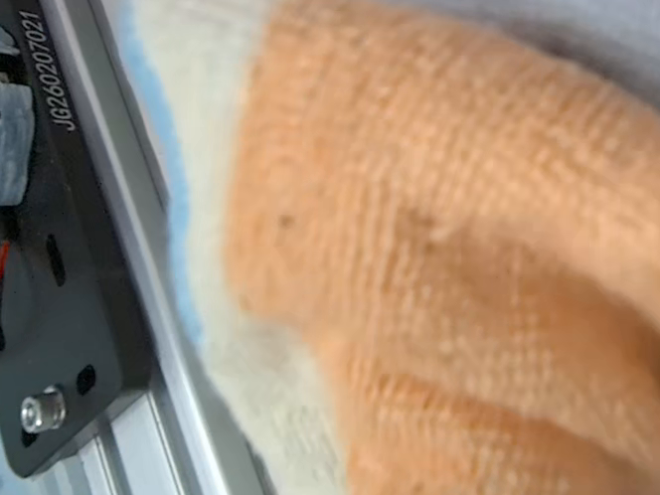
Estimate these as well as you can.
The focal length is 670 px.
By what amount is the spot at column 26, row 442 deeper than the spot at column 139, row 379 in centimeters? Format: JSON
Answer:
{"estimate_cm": 3.2}
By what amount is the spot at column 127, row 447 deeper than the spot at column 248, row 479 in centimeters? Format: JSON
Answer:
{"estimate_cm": 2.8}
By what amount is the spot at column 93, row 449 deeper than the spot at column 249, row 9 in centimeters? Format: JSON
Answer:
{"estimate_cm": 14.8}
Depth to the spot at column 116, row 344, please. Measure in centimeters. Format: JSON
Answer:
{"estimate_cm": 20.0}
